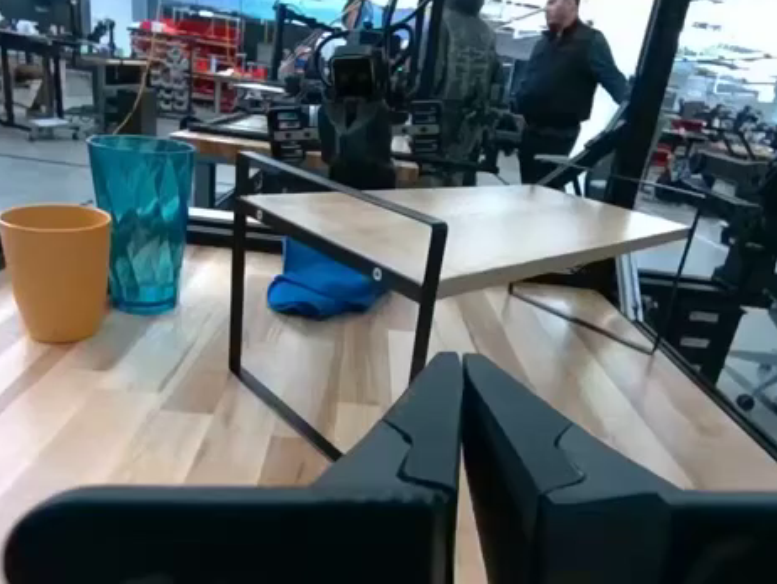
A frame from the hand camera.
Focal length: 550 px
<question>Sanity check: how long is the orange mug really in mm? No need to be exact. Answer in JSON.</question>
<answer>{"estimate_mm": 120}</answer>
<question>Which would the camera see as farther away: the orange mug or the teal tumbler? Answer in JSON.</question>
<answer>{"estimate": "teal tumbler"}</answer>
